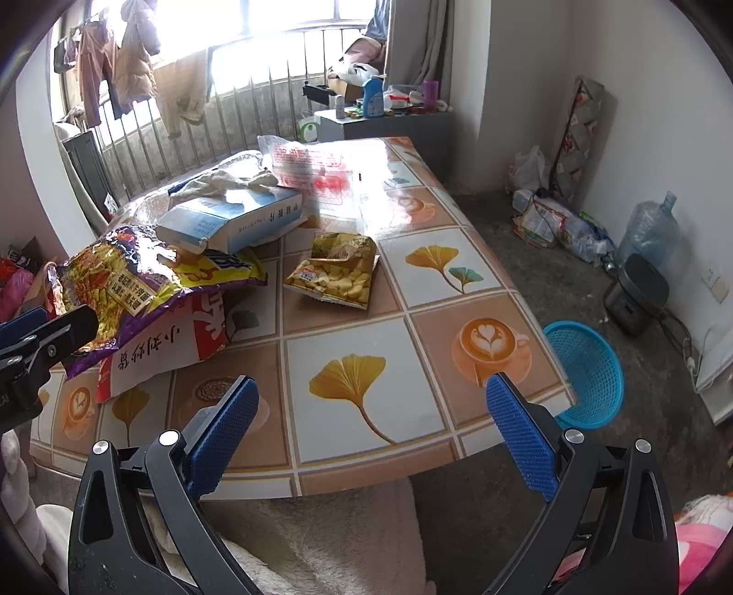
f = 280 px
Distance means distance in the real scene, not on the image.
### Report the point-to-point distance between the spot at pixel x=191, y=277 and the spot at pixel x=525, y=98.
152.5 centimeters

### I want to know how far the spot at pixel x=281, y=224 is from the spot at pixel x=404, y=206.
14.4 centimeters

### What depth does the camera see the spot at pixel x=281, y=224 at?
26.4 centimeters

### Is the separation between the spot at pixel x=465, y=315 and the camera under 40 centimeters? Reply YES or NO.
YES

